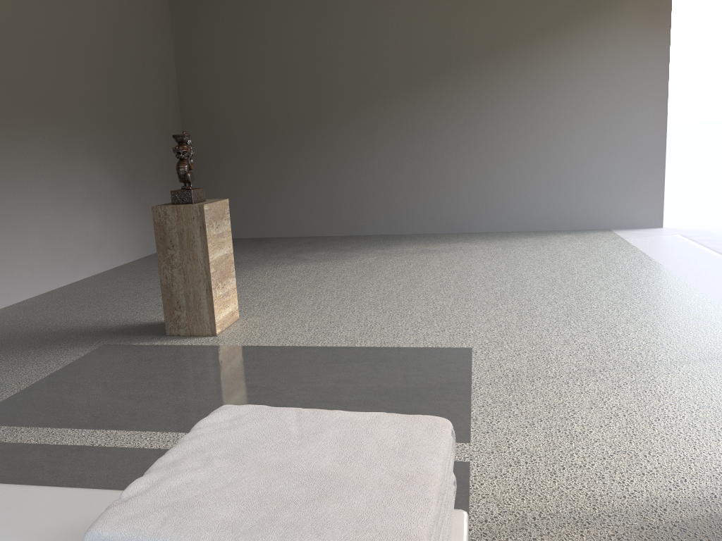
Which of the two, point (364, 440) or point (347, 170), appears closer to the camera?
point (364, 440)

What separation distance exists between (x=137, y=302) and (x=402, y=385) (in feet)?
7.68

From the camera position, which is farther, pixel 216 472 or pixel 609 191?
pixel 609 191

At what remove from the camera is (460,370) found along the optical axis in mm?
2641

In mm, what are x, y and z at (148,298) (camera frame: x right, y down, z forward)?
(-1448, 232, 4259)

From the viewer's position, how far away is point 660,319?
10.5ft

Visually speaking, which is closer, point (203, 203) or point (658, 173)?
point (203, 203)

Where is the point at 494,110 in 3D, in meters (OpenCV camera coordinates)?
(1.32, -1.52, 6.18)

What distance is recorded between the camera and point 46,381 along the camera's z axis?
276 centimetres

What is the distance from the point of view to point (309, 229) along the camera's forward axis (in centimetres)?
676

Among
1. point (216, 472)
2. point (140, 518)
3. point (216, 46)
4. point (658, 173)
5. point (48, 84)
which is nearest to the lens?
point (140, 518)

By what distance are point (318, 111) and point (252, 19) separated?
1.15 meters

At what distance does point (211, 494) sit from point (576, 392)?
2.00 meters

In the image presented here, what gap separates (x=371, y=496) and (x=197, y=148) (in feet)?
21.7

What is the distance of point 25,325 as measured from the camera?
373cm

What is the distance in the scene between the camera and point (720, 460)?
1.82 m

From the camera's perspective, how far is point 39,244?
4561mm

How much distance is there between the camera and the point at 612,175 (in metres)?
6.10

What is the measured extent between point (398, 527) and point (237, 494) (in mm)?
166

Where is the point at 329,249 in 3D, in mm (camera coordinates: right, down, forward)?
(-296, -144, 5889)

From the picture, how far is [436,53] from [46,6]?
3.44 meters

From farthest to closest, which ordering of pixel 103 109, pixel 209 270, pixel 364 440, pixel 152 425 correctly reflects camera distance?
1. pixel 103 109
2. pixel 209 270
3. pixel 152 425
4. pixel 364 440

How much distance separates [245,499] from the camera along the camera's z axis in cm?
60
